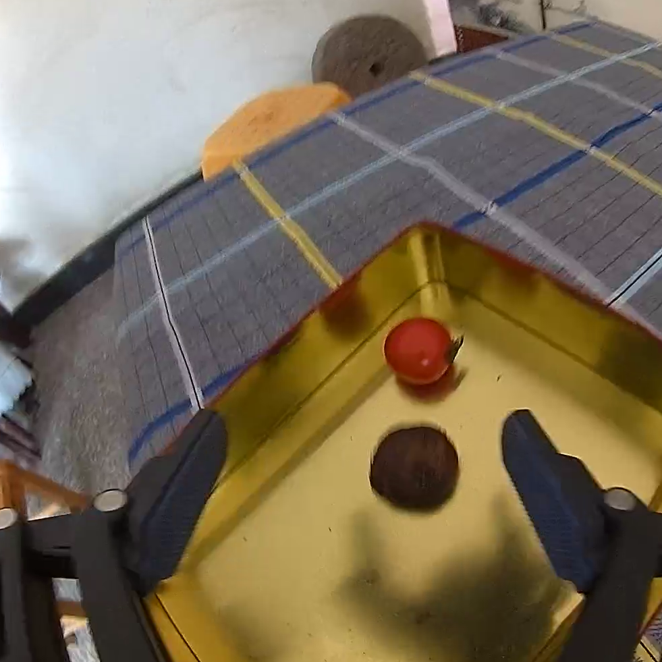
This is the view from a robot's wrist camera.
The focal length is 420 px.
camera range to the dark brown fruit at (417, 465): 6 inches
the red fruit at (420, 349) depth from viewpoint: 7 inches
